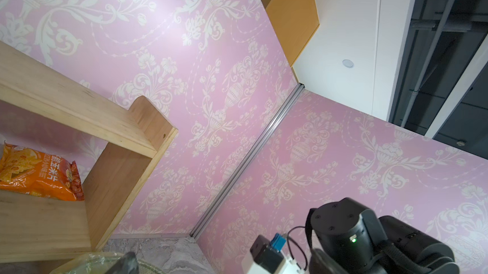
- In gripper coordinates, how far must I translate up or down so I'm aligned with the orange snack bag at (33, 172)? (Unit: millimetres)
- down: 109mm
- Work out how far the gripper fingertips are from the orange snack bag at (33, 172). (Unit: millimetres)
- 444mm
